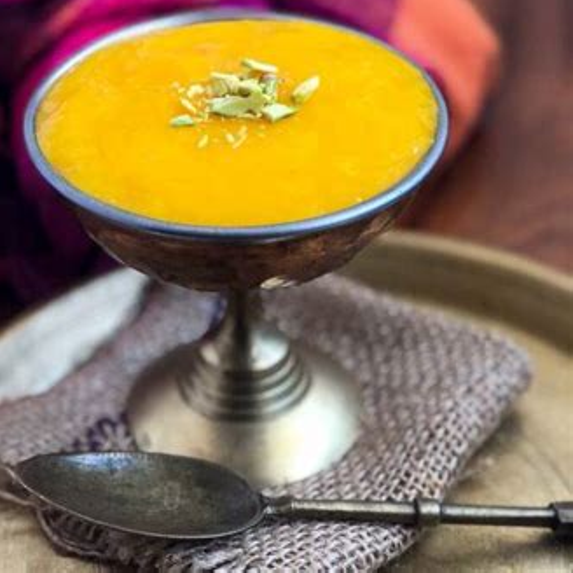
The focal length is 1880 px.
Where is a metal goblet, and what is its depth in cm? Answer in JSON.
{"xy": [238, 352], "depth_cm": 42.3}
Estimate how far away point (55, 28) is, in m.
0.467
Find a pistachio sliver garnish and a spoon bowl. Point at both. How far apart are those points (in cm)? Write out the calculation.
Pistachio sliver garnish: pixel (236, 103), depth ~ 38.5 cm
Spoon bowl: pixel (145, 493), depth ~ 39.3 cm
Offset in the image plane ~ 8.3 cm
Depth offset = 39.3 - 38.5 = 0.8 cm
Total distance = sqrt(offset in the image plane**2 + depth offset**2) = sqrt(8.3**2 + 0.8**2) = 8.3 cm
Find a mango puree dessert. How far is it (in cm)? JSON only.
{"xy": [236, 121], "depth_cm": 38.4}
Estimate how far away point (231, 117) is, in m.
0.384
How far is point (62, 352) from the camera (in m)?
0.459
